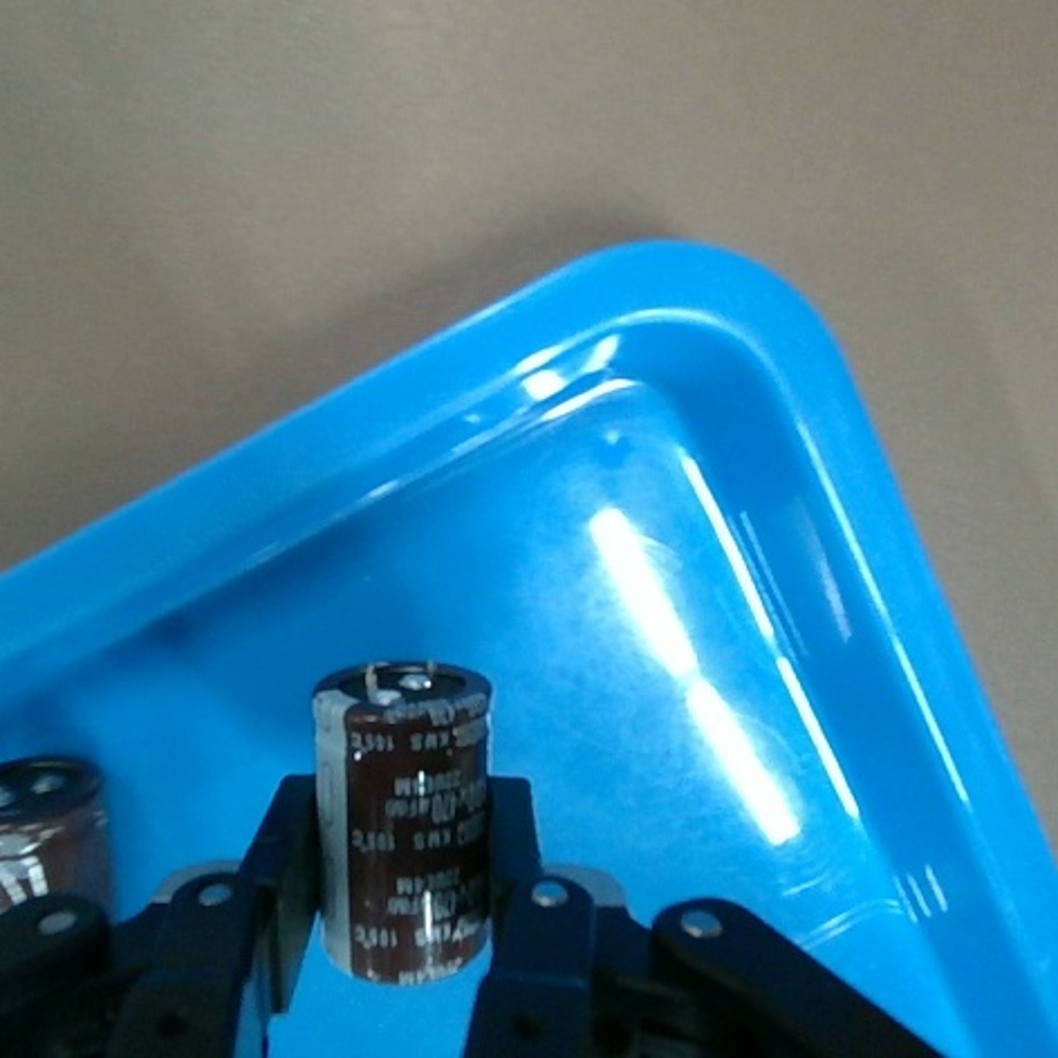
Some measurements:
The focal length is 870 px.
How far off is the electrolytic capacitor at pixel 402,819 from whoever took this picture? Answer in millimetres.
138 millimetres or so.
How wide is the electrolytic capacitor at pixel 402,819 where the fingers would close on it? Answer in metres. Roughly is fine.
I'd say 0.03 metres.
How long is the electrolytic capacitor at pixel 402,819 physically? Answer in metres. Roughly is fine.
0.05 metres.
